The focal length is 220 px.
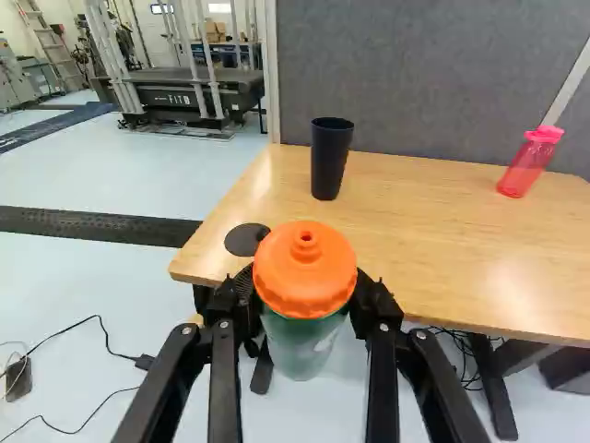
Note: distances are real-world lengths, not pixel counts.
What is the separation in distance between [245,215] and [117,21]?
7626 millimetres

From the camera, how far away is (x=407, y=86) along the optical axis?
653 mm

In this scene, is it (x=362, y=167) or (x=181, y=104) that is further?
(x=181, y=104)

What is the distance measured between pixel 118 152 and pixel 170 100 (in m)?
0.852

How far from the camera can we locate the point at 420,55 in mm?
603

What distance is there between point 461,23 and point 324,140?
1.716 feet

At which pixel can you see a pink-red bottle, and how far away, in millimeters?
(529, 161), 515 millimeters

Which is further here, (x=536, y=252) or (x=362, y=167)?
(x=362, y=167)

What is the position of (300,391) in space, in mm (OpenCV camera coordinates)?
(-10, 587, 795)

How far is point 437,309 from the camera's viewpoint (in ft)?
1.088

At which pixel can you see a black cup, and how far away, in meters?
(330, 160), 0.465 meters

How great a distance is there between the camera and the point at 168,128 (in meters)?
2.940

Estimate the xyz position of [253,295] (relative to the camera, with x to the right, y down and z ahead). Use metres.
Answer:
(-0.033, 0.044, 0.149)

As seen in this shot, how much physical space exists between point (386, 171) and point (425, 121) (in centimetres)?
22.5

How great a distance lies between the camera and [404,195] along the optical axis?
570 mm

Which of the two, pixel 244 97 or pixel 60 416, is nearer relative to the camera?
pixel 60 416

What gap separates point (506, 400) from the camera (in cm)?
75.8

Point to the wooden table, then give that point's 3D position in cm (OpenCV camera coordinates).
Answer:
(414, 231), at (23.7, 0.1, 46.6)

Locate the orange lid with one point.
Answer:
[305, 269]

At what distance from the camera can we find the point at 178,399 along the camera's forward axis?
9.8 cm

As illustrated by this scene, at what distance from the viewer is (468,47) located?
57.2 centimetres
